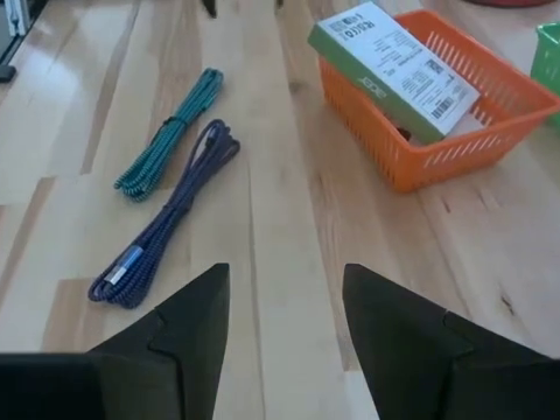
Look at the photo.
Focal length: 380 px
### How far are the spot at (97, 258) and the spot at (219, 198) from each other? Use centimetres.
Somewhere around 9.6 centimetres.

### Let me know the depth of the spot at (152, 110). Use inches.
14.0 inches, roughly.

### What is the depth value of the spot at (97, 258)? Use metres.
Somewhere near 0.253 metres.

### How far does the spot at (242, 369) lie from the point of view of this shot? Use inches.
Depth: 8.2 inches.

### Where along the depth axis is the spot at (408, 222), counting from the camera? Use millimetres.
About 269 millimetres.

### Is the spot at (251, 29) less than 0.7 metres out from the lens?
yep

